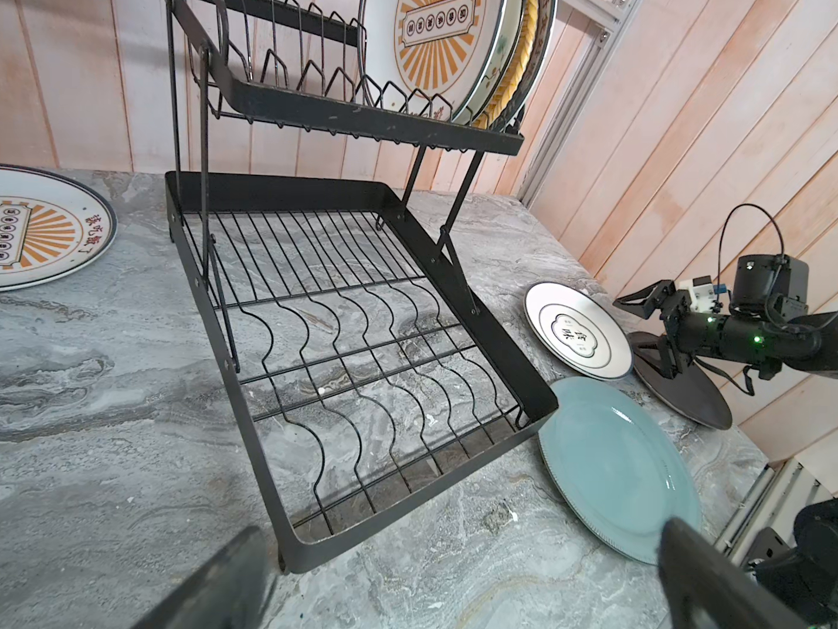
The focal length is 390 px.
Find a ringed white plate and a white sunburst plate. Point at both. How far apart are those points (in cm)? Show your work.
Ringed white plate: pixel (573, 325), depth ≈ 66.6 cm
White sunburst plate: pixel (440, 5), depth ≈ 35.9 cm
Difference across the image ≈ 34.7 cm
Depth difference = 66.6 − 35.9 = 30.7 cm
Distance = √(difference across the image² + depth difference²) = √(34.7² + 30.7²) = 46.3 cm
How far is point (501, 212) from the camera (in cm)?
86.9
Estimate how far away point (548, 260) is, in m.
0.80
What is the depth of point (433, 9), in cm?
36.5
